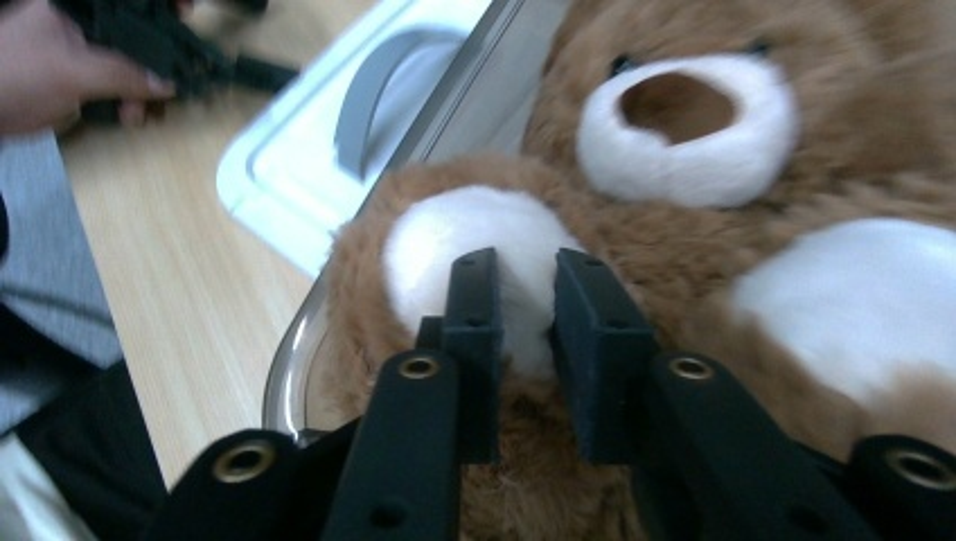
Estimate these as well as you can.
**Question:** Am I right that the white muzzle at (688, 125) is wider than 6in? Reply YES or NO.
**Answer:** NO

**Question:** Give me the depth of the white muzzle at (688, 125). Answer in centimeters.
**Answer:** 15.3cm

